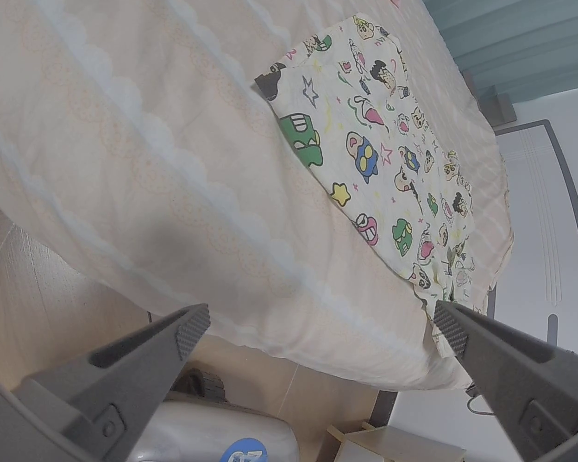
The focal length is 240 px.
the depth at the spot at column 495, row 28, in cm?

Approx. 76 centimetres.

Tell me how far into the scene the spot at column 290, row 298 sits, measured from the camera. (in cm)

Approx. 19 centimetres.

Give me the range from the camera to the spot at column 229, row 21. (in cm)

Approx. 15 centimetres.

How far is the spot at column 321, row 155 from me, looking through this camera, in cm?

Approx. 19 centimetres.

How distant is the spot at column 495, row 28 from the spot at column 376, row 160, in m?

Approx. 1.63 metres.

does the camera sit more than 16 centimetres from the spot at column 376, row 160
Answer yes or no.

Yes.

